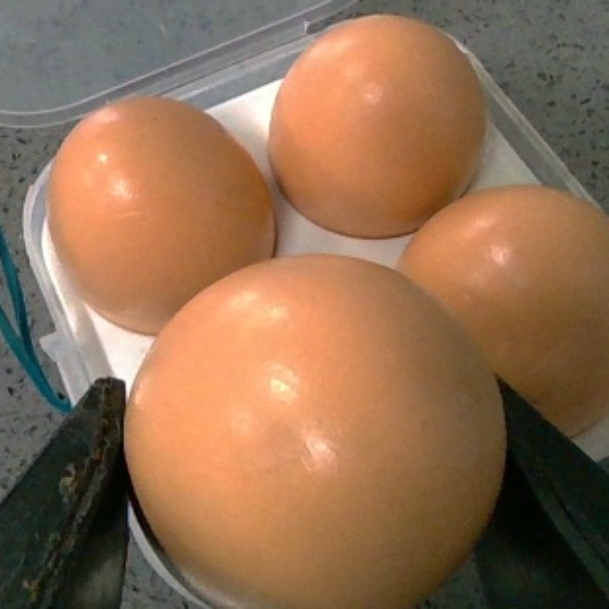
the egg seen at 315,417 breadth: 4 centimetres
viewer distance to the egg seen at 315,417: 7 centimetres
